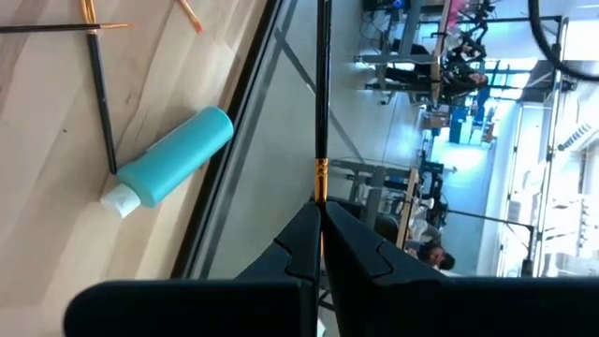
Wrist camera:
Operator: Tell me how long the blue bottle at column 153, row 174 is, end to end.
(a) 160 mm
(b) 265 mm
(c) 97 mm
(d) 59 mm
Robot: (a)
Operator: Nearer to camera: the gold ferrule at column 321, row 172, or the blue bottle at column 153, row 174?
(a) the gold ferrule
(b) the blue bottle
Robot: (a)
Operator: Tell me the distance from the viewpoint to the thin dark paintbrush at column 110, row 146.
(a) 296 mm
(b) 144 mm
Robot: (a)
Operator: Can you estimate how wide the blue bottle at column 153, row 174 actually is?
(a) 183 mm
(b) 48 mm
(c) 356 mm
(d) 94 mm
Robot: (b)
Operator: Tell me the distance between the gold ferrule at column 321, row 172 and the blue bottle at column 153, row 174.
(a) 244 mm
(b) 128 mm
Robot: (a)
